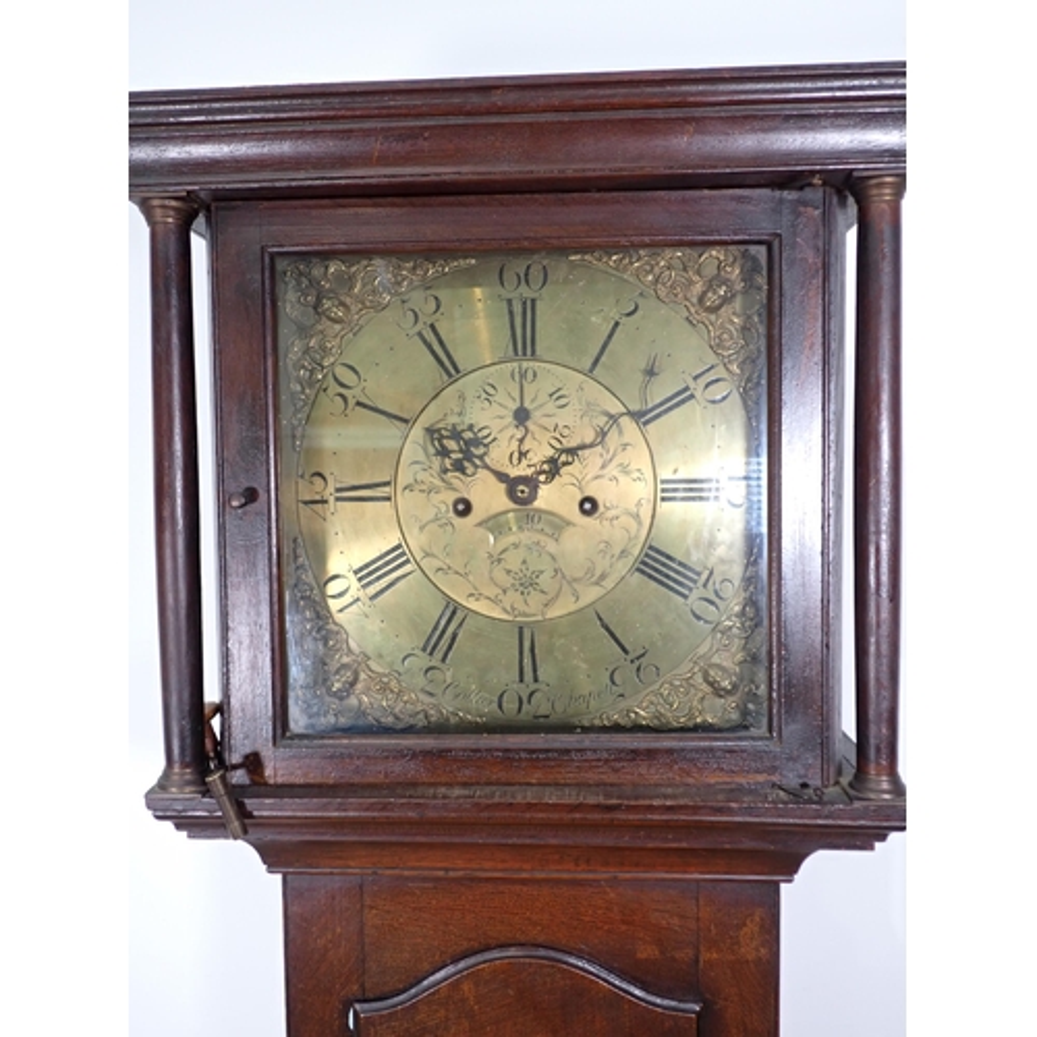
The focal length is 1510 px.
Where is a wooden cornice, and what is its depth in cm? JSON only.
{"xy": [521, 131], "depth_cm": 92.8}
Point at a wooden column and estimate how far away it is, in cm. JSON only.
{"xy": [876, 488], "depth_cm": 93.4}
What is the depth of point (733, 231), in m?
0.951
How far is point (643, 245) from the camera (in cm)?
95.9
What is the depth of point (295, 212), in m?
0.964
